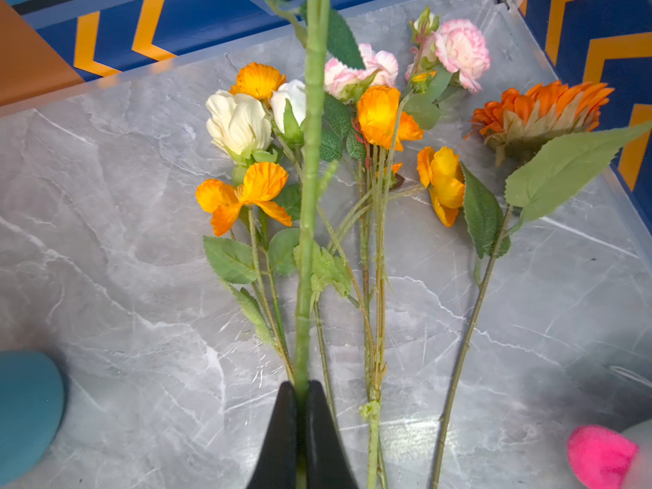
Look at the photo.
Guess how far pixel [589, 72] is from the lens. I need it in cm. About 33.1 cm.
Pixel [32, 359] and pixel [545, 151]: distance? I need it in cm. About 44.7 cm.
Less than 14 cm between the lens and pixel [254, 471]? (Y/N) Y.
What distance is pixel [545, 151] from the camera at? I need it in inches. About 8.7 in.
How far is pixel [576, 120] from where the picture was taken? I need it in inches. About 8.9 in.
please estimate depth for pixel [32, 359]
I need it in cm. About 22.2 cm.
